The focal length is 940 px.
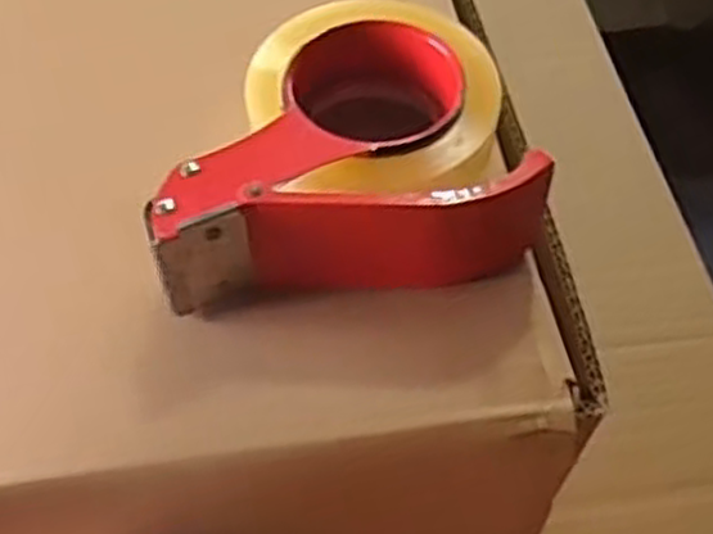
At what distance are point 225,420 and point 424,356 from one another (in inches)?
3.51

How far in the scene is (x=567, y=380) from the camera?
0.407 meters

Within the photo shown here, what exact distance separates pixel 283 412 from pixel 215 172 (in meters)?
0.103

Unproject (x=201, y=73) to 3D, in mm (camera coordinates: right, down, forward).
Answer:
(-83, -103, 503)

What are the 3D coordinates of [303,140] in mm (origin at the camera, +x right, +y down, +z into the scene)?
(-22, -53, 393)

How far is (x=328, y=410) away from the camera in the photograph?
1.296 feet

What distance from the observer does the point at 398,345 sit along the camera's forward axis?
40.9cm

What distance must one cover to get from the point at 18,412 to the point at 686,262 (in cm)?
47.7

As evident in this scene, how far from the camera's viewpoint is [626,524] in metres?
0.546

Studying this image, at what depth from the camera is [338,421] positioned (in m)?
0.394

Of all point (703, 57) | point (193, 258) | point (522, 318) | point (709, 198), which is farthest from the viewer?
point (709, 198)

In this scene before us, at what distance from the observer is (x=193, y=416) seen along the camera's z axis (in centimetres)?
38.3

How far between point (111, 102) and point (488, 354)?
239 mm

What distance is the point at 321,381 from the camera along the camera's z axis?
0.399 meters

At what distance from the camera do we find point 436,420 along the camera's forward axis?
0.395m

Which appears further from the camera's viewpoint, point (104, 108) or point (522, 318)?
point (104, 108)

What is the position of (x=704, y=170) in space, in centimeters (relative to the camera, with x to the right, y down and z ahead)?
(48.5, -13.5, 131.2)

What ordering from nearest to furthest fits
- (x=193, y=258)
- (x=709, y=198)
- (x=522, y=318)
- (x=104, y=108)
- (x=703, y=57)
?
(x=193, y=258) → (x=522, y=318) → (x=104, y=108) → (x=703, y=57) → (x=709, y=198)

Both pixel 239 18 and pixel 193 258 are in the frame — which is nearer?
pixel 193 258

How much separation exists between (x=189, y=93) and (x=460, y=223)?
0.577ft

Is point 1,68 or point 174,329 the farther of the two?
point 1,68

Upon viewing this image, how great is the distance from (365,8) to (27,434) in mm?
234

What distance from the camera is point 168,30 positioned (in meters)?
0.527
